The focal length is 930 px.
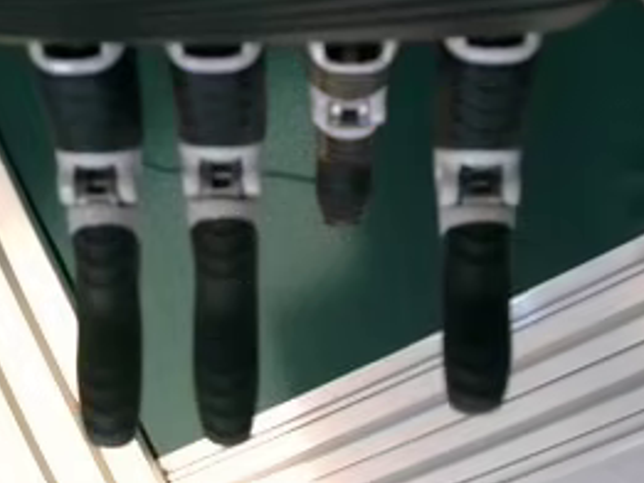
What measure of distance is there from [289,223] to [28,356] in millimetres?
271

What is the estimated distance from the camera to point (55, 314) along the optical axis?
75.6 centimetres

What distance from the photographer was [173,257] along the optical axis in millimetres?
727

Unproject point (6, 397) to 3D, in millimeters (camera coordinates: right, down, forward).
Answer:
(-279, 138, 785)

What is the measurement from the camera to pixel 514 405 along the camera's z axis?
636 mm

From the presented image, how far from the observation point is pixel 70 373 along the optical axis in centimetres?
76.0

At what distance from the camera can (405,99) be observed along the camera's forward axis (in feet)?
2.08

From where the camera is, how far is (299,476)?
0.70 m

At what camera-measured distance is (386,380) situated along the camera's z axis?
0.67m

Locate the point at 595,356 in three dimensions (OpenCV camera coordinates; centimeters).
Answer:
(18.6, 7.6, 61.1)

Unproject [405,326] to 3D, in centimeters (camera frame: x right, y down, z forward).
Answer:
(6.0, 6.0, 65.4)

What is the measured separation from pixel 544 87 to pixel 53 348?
0.45m

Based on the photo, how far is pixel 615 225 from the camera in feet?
1.95

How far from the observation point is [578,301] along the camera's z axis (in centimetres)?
61.1
